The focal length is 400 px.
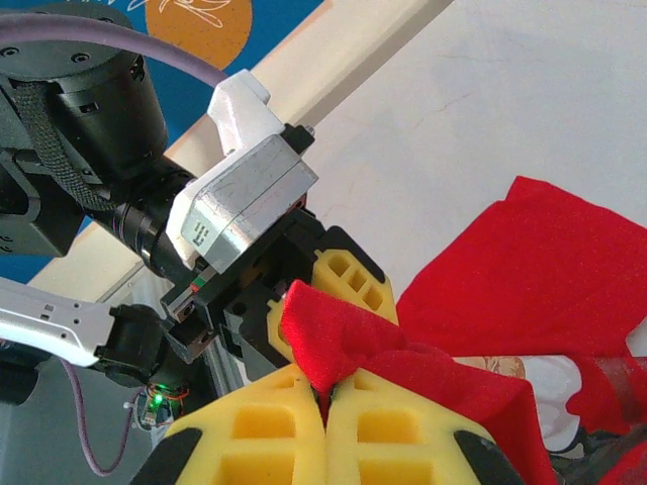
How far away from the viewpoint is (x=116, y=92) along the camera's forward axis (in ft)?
0.536

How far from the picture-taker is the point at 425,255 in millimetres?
458

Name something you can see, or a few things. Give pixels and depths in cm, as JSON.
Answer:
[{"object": "round black motor", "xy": [71, 111], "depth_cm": 16.0}]

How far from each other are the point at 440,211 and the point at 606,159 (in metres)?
0.173

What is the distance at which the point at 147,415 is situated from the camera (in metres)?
0.538

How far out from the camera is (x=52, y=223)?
8.52 inches

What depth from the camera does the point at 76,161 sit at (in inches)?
7.06

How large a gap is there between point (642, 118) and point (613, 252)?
0.160m

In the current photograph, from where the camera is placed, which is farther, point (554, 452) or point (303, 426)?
point (554, 452)

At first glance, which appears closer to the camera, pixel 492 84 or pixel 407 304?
pixel 407 304

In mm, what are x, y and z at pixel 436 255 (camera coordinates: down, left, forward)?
(14, -130, 451)

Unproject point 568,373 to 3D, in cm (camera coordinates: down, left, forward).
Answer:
(10.2, -19.3, 30.8)

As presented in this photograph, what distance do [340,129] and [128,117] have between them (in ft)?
1.721

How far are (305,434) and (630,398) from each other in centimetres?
32.0

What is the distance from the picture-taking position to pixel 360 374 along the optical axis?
0.084 meters

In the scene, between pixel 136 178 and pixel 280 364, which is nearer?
pixel 280 364

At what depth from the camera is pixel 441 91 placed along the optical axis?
22.97 inches

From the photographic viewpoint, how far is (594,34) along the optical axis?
0.487m
